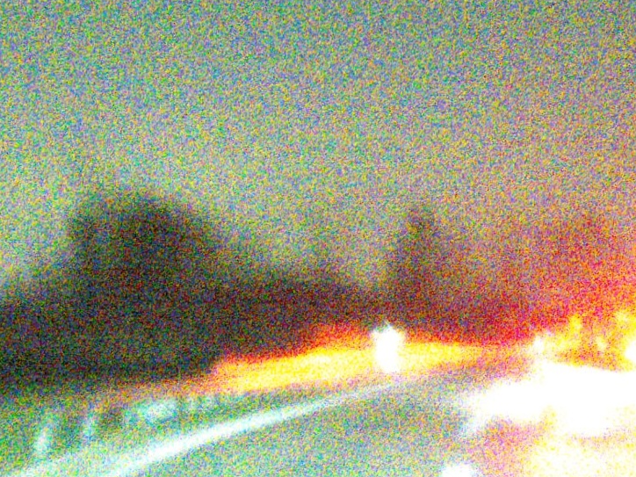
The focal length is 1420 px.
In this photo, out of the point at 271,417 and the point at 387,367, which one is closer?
the point at 271,417

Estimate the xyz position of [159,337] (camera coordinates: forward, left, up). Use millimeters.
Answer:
(37853, 4219, -2536)

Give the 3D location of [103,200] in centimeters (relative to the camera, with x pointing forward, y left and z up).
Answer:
(5464, 819, 135)

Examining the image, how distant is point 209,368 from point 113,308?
778cm

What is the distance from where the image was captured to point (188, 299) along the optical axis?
38129 millimetres

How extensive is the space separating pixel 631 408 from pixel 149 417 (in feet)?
25.9

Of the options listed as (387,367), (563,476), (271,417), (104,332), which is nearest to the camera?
(563,476)

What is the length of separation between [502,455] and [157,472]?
5494 mm

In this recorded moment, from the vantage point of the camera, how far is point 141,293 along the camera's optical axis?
38226 millimetres

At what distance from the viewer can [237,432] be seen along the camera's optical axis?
2298 centimetres

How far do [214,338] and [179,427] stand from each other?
22624 millimetres

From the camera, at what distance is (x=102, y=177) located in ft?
178

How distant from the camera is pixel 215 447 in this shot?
1994cm

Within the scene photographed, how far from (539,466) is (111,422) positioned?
30.6ft

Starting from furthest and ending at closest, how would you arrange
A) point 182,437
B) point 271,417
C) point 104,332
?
point 104,332
point 271,417
point 182,437

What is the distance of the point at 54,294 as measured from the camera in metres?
45.9

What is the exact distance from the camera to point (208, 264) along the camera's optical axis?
37.6m

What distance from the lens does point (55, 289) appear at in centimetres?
4577

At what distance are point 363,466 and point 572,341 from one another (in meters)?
4.54

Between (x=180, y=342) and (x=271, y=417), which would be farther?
(x=180, y=342)

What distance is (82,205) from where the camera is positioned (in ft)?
178

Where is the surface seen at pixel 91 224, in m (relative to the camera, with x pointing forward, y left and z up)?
(54.34, 8.61, 0.48)

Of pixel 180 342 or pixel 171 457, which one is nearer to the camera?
pixel 171 457
